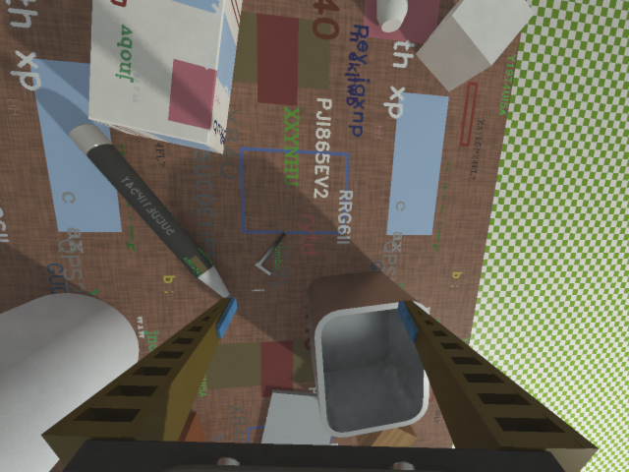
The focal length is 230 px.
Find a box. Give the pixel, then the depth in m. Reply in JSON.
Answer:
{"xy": [164, 68], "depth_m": 0.123}

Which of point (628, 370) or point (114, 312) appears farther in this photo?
point (628, 370)

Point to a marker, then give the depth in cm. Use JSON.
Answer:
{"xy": [146, 204], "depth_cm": 15.0}

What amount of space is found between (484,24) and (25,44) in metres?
0.274

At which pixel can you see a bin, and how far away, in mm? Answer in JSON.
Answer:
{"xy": [364, 355], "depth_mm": 205}

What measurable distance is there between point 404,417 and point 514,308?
1286mm

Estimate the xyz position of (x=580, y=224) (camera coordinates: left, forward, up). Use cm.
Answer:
(-120.0, 103.8, 5.1)

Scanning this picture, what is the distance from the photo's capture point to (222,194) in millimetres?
168

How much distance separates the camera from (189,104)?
0.127 meters

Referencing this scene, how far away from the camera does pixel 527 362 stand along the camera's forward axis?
1.146 meters

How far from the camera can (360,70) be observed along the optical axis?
0.165 metres

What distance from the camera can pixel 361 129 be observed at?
172 mm

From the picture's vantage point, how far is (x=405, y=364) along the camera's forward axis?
0.176 meters

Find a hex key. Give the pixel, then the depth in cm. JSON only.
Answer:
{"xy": [269, 253], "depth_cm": 17.6}

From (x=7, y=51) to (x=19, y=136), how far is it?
48 millimetres

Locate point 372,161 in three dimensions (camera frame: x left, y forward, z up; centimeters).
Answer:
(-4.5, 17.8, 5.7)

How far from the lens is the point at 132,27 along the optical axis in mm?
118

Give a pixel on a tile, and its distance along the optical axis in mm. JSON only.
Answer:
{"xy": [294, 420], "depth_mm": 207}

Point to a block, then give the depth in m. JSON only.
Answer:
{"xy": [472, 38], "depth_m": 0.135}

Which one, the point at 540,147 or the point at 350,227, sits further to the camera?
the point at 540,147

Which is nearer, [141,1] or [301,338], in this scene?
[141,1]

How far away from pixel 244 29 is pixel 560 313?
1652 millimetres

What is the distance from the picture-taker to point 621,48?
913 mm
